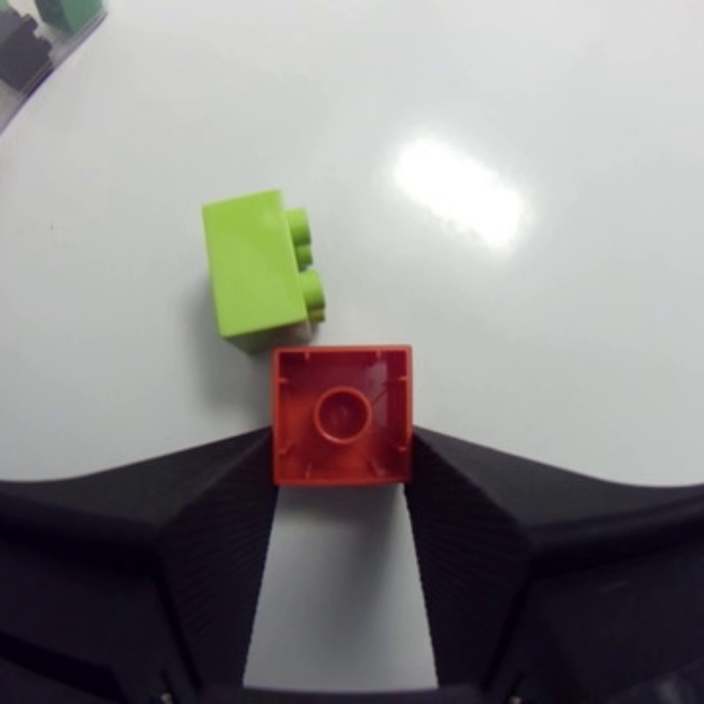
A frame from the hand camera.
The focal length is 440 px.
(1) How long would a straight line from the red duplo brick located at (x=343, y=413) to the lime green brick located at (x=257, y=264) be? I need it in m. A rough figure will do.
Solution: The Euclidean distance from the red duplo brick located at (x=343, y=413) to the lime green brick located at (x=257, y=264) measures 0.04 meters.
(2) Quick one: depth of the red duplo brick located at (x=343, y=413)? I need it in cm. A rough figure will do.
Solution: Measured from the camera, the red duplo brick located at (x=343, y=413) is 10 centimeters away.
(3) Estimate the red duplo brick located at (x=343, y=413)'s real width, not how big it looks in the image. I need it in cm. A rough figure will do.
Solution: The red duplo brick located at (x=343, y=413) is roughly 3 centimeters across.
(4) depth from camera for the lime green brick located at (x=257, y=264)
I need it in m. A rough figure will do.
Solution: The lime green brick located at (x=257, y=264) is at a depth of 0.09 meters.
